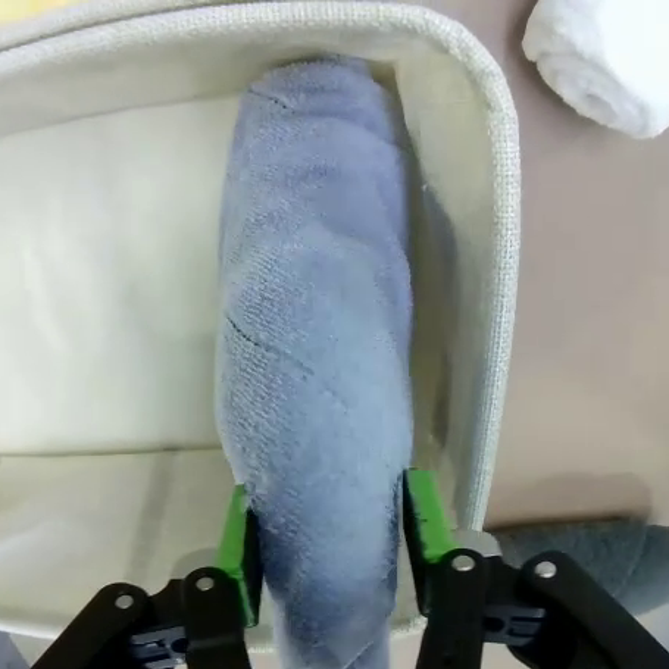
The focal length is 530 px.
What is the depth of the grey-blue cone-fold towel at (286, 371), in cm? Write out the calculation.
Real size ≈ 5.1 cm
Edges: (216, 371), (408, 371)
Apparent size = 408 - 216 = 192 px
Distance = focal length · real size / apparent size = 530 · 5.1 / 192 = 14.1 cm
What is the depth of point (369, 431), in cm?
13.0
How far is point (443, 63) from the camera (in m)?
0.119
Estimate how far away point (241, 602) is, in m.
0.101
